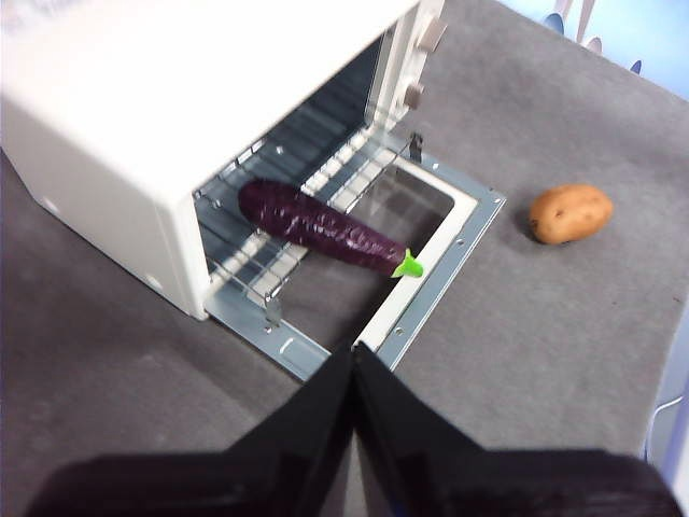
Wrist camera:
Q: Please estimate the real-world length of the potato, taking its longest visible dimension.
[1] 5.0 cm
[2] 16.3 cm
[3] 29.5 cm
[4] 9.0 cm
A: 4
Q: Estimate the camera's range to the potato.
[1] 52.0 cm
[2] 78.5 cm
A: 1
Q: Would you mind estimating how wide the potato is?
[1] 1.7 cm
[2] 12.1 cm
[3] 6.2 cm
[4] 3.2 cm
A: 3
